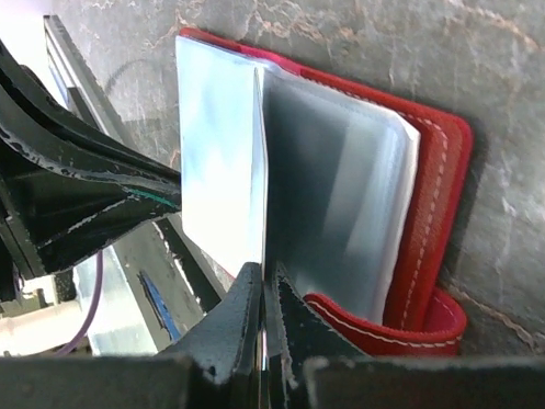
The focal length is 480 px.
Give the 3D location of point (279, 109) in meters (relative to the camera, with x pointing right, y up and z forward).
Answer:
(0.002, 0.030, 0.150)

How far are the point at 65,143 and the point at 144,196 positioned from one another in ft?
0.161

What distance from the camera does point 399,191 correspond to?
11.2 cm

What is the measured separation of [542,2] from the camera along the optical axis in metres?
0.083

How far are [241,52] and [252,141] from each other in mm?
37

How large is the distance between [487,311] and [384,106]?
0.172 feet

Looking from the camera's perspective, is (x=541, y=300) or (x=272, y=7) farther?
(x=272, y=7)

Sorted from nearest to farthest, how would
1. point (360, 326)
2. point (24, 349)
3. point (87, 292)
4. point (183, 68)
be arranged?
point (360, 326) < point (183, 68) < point (87, 292) < point (24, 349)

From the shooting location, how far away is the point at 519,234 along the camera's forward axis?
9.4 centimetres

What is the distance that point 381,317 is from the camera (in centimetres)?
12.7

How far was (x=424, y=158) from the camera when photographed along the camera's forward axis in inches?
4.21

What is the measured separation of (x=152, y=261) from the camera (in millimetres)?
347

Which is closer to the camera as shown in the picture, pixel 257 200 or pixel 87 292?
pixel 257 200

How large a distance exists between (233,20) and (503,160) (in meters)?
0.124

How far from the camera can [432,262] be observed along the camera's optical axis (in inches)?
4.37

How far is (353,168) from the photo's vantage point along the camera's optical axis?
12.4cm

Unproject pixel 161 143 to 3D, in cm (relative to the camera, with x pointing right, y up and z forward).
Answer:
(-6.7, 3.7, 28.8)

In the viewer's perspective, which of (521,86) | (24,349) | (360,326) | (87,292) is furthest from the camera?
(24,349)

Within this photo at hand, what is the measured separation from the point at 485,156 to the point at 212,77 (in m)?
0.118

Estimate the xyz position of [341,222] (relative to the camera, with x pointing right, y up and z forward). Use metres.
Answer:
(0.019, -0.005, 0.132)

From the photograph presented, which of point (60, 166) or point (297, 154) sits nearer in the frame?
point (297, 154)

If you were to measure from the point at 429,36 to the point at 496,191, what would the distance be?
0.120 feet

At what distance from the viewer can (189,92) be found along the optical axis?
0.677 ft
